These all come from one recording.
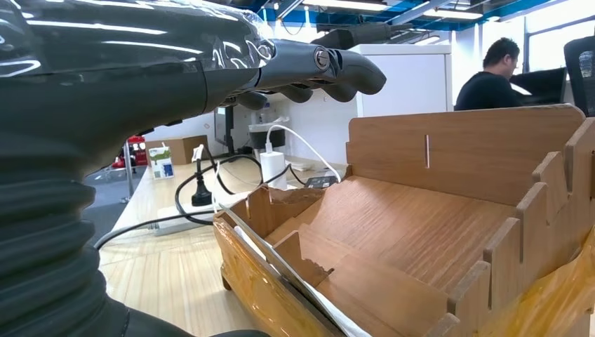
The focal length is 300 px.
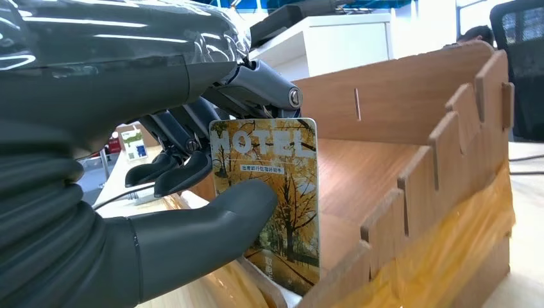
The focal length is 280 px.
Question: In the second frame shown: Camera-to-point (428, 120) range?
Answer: 7.6 in

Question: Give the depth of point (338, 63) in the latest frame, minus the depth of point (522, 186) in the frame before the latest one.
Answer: 11.7 in

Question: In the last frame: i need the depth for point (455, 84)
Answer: 6.8 in

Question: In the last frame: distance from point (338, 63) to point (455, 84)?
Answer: 12.2 in

